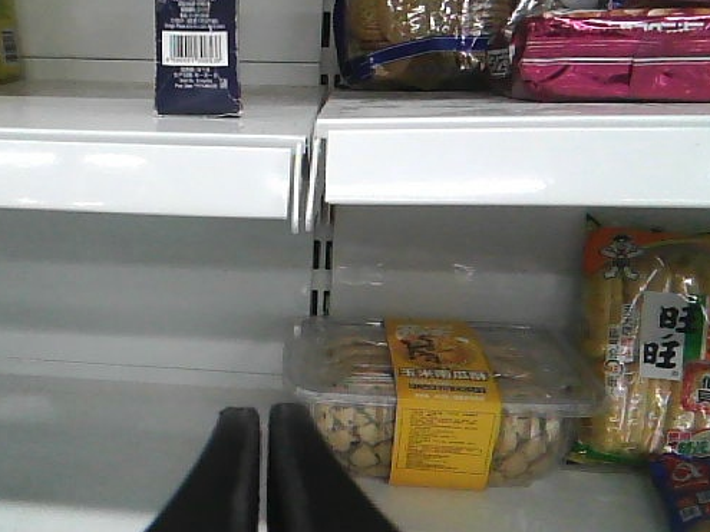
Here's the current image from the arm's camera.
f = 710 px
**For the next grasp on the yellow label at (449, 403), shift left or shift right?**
That's right.

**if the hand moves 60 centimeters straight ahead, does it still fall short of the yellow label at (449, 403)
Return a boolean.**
false

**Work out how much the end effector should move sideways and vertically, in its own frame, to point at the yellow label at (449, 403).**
It's 13.9 centimeters to the right and 19.7 centimeters down.

